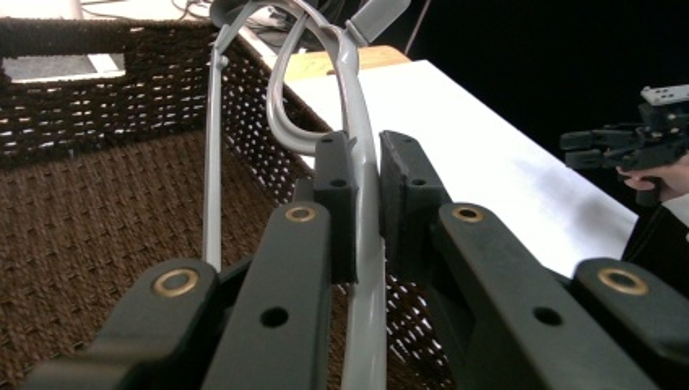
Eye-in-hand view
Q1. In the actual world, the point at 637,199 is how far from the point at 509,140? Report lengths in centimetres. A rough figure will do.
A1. Roughly 22 centimetres in a straight line.

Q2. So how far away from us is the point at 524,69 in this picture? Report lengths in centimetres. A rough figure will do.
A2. Somewhere near 102 centimetres.

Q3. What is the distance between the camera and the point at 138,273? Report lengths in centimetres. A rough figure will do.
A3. Around 26 centimetres.

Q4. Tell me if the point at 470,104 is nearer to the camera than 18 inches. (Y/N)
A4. N

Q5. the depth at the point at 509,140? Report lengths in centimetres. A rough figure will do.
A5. It's about 65 centimetres away.

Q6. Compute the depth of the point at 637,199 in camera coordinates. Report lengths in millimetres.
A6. The camera is 507 millimetres from the point at 637,199.

